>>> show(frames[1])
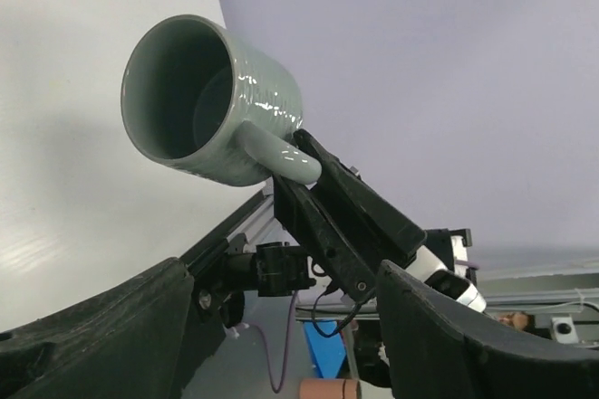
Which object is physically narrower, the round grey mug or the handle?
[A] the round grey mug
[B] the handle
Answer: [B]
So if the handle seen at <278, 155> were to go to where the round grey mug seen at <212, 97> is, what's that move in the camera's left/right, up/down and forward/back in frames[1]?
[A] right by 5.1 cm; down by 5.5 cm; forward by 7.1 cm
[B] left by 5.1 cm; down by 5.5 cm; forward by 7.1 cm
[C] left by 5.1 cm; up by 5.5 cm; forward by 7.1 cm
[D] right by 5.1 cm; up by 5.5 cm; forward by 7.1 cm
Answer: [C]
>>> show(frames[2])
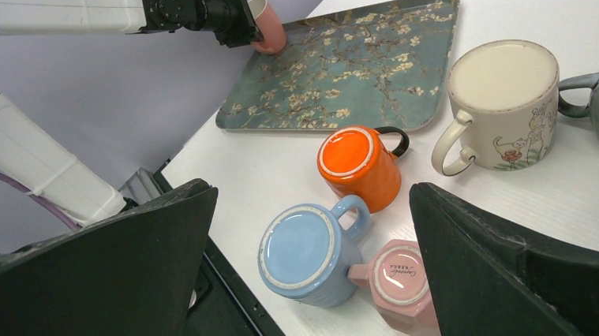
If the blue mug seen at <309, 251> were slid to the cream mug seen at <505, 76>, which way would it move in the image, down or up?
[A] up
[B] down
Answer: [A]
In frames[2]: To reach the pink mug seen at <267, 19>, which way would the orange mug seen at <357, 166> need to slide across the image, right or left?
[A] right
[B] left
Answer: [B]
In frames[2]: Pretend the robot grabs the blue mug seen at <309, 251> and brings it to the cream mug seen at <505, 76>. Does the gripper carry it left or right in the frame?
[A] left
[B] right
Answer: [B]
